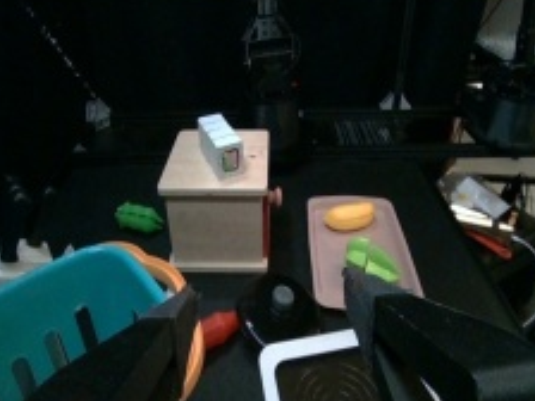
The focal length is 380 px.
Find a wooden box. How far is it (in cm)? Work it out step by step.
Location: (216, 223)
Edge pixels: (165, 200), (266, 200)
Span in the image = 266 - 165 = 101 px
Real span ≈ 13.1 cm
Distance = focal length × real span / span in the image = 380 × 13.1 / 101 = 49.3 cm
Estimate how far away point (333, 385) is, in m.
0.384
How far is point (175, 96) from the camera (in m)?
0.909
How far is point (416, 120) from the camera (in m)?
0.868
